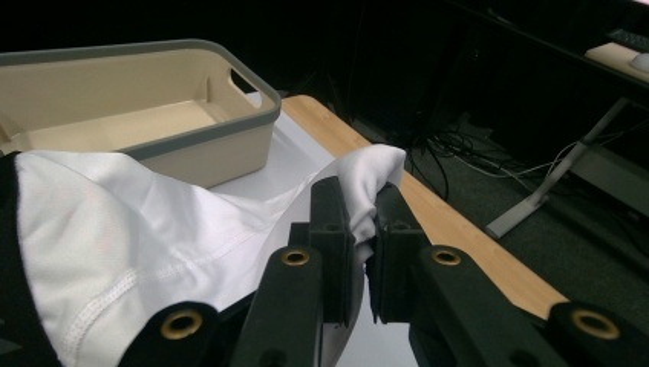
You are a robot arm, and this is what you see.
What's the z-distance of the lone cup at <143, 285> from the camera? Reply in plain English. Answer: I'd need a view that shows the lone cup, and this one doesn't.
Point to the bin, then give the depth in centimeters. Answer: <153, 115>, 44.3 cm
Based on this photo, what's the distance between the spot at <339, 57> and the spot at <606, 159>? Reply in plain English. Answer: 116.4 cm or so.
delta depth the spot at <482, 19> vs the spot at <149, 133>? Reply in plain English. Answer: It's 54.7 cm deeper.
